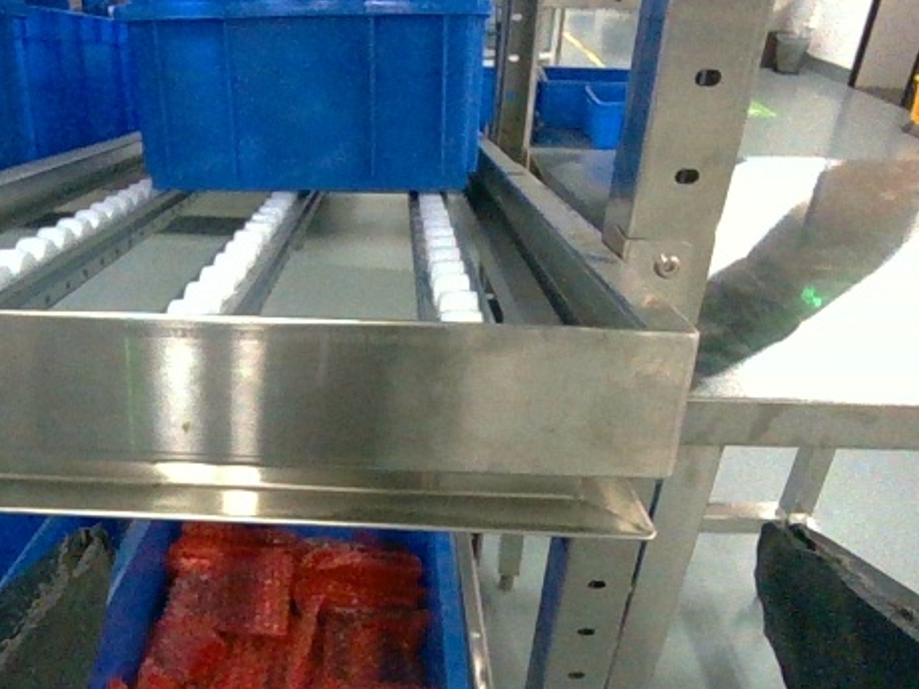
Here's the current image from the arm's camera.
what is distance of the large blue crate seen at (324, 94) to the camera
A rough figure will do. Roughly 75 centimeters from the viewpoint.
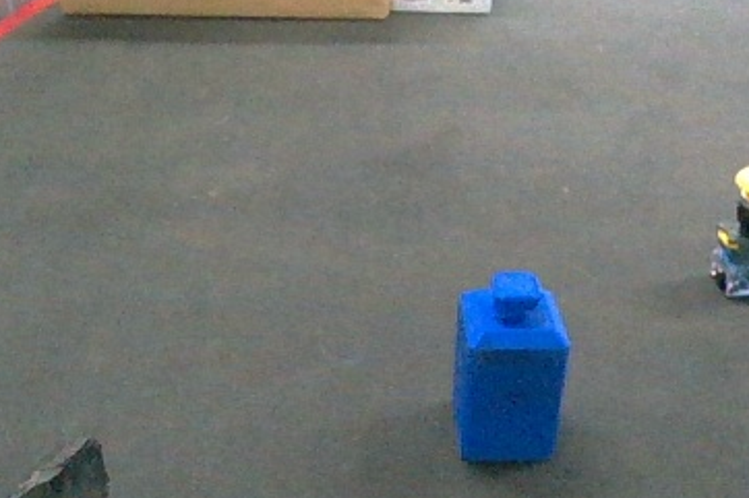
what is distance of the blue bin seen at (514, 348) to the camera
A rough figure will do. Roughly 37 centimeters from the viewpoint.
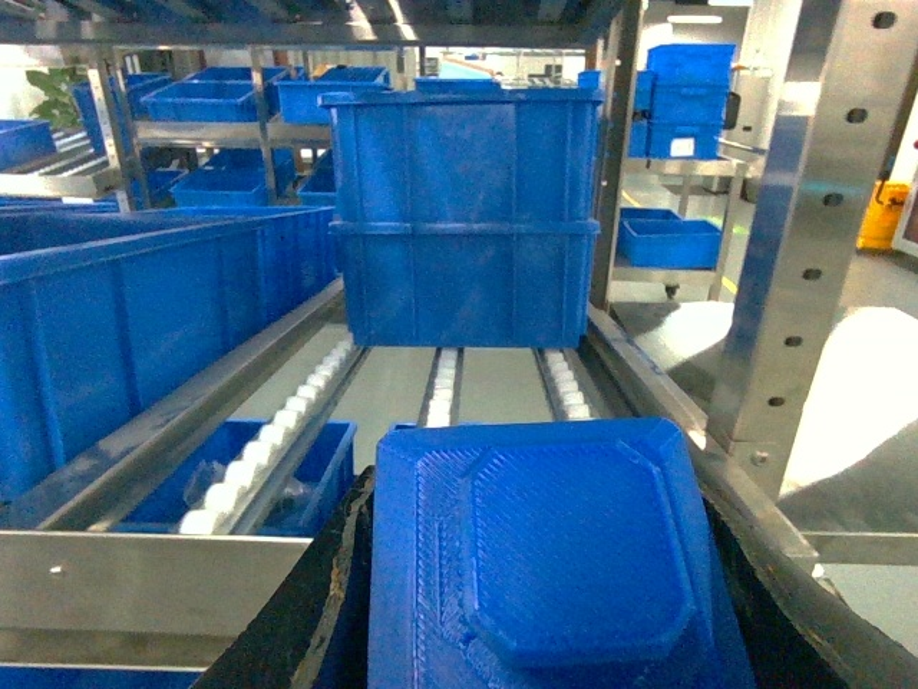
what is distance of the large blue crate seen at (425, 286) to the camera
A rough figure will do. Roughly 78 centimeters from the viewpoint.
